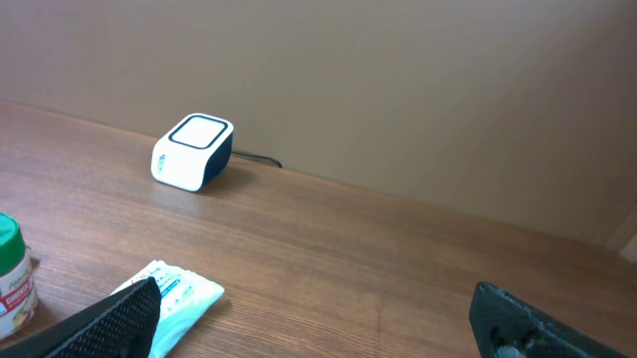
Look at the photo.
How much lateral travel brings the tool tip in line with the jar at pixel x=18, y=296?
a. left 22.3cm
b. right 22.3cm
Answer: a
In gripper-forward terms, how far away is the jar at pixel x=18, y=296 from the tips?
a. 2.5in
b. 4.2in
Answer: b
